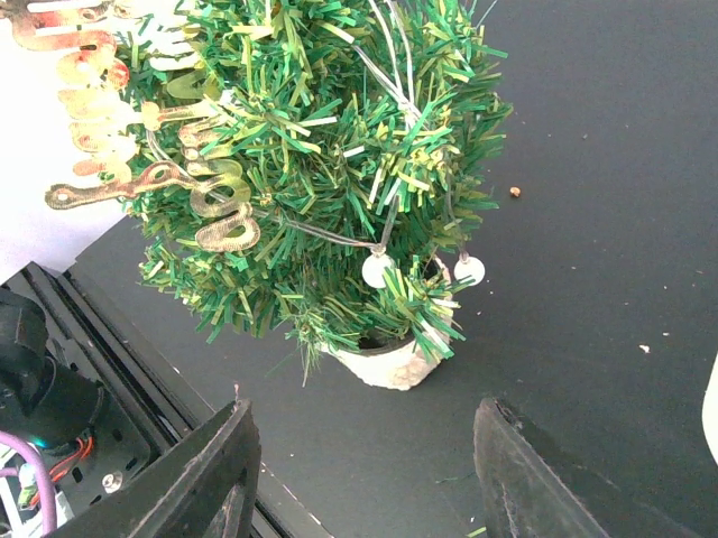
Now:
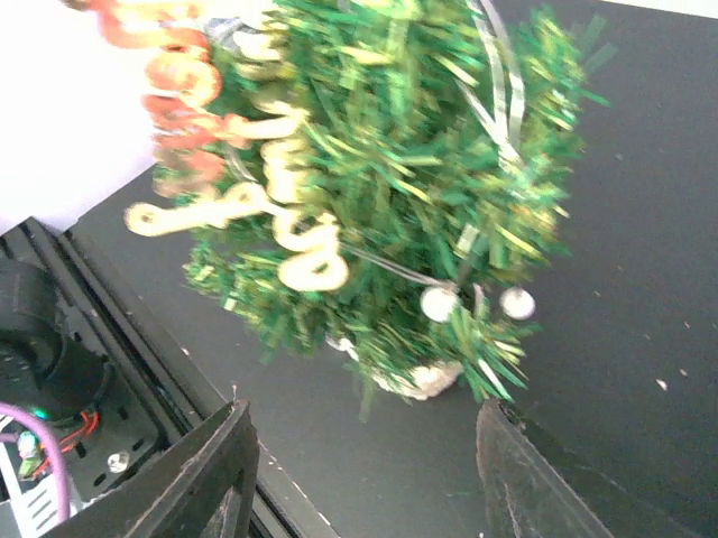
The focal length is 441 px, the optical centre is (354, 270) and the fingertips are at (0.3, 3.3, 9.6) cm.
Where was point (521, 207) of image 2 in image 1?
[418, 153]
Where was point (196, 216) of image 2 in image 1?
[112, 192]
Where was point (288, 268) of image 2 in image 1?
[206, 234]
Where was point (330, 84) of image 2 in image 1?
[238, 68]
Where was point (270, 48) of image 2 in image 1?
[183, 42]
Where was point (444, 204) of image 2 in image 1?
[345, 159]
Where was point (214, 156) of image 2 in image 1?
[130, 139]
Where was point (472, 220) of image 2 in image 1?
[372, 169]
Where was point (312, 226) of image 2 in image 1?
[230, 197]
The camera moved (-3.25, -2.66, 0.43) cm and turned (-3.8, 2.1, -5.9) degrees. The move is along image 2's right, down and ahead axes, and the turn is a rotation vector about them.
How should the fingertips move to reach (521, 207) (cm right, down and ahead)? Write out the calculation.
In image 1: (418, 153)
Lens distortion: small
Corrected for the turn = (418, 153) rotated by (3.8, -2.1, 5.9) degrees = (416, 128)
Parallax in x = 416 - 521 = -105 px
Pixels from centre = 416 - 354 = 62 px
Depth = (focal length × move right - pixels from centre × move ahead) / parallax = (441 × (-3.25) - 62 × 0.43) / (-105) = (-1433.25 - 26.66) / (-105) = -1459.91 / (-105) = 13.9 cm
Right of the camera = (x - centre x) × depth / focal length = (521 - 354) × 13.9 / 441 = 5.3 cm
Down from the camera = (y - centre y) × depth / focal length = (207 - 270) × 13.9 / 441 = -2.0 cm
From the fingertips = (right, down, depth) - fingertips = (5.3, -2.0, 13.9) - (0.3, 3.3, 9.6) = (5.0, -5.3, 4.3) cm
Between the fingers? no
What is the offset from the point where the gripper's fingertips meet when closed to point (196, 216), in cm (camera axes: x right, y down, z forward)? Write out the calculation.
In image 1: (112, 192)
Lens distortion: small
Corrected for the turn = (112, 192) rotated by (3.8, -2.1, 5.9) degrees = (98, 133)
Parallax in x = 98 - 196 = -98 px
Pixels from centre = 98 - 354 = -256 px
Depth = (focal length × move right - pixels from centre × move ahead) / parallax = (441 × (-3.25) - (-256) × 0.43) / (-98) = (-1433.25 - (-110.08)) / (-98) = -1323.17 / (-98) = 13.5 cm
Right of the camera = (x - centre x) × depth / focal length = (196 - 354) × 13.5 / 441 = -4.8 cm
Down from the camera = (y - centre y) × depth / focal length = (216 - 270) × 13.5 / 441 = -1.7 cm
From the fingertips = (right, down, depth) - fingertips = (-4.8, -1.7, 13.5) - (0.3, 3.3, 9.6) = (-5.1, -5.0, 3.9) cm
Between the fingers? no
